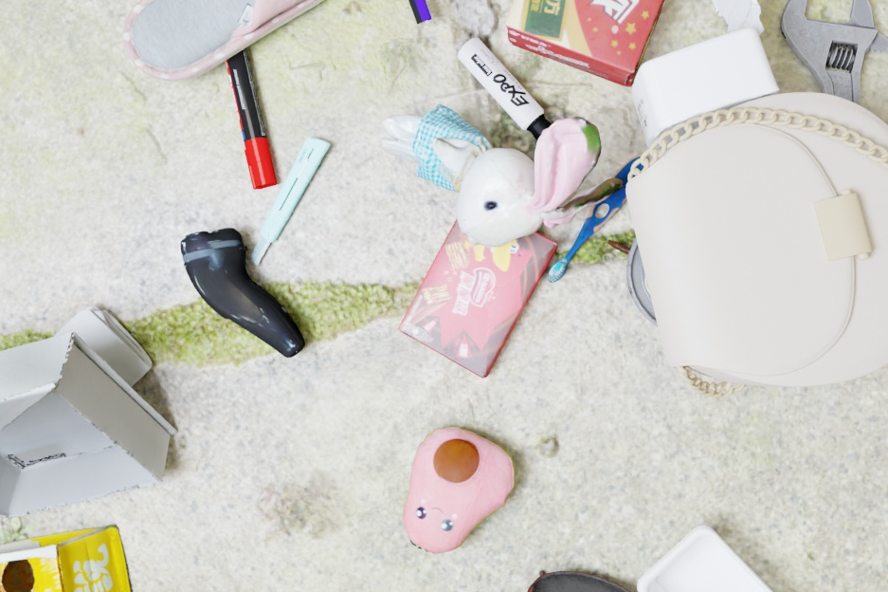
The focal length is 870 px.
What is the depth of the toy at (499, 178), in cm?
70.1
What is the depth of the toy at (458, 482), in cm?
74.7
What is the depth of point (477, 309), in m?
0.745
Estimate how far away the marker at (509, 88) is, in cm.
74.6
